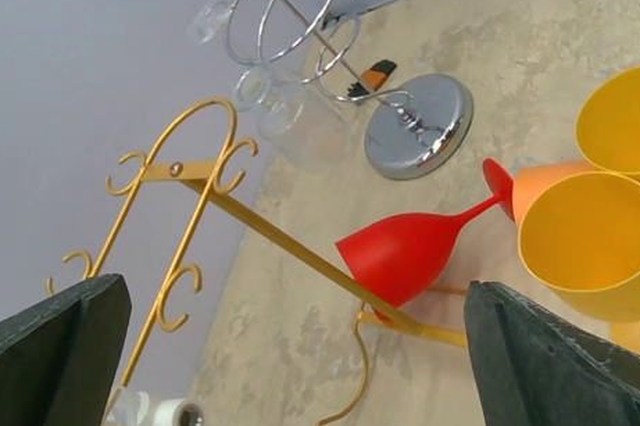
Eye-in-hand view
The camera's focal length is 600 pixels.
the gold rack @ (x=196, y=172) horizontal side vs hand: left
jaw tips to the gold rack forward along the approach axis (centimetres): 15.9
